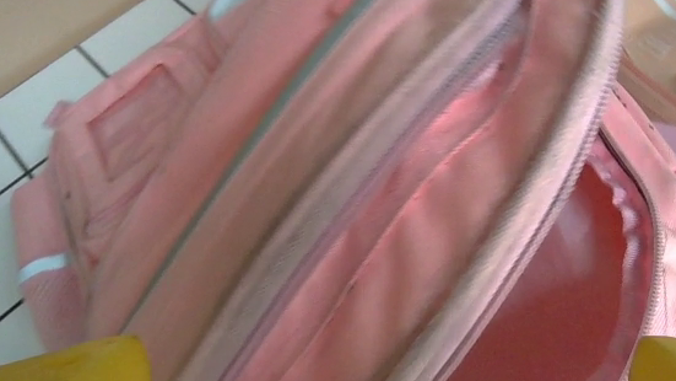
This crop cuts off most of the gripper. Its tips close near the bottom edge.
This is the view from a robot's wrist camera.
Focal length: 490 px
How much lateral travel brings the tool tip in line with the white reflective strip near (x=39, y=267) in centimeters?
=> Left: 23.9 cm
Approach-axis distance from fingertips to the white reflective strip near (x=39, y=267), please. [centimeters]
=> About 20.3 cm
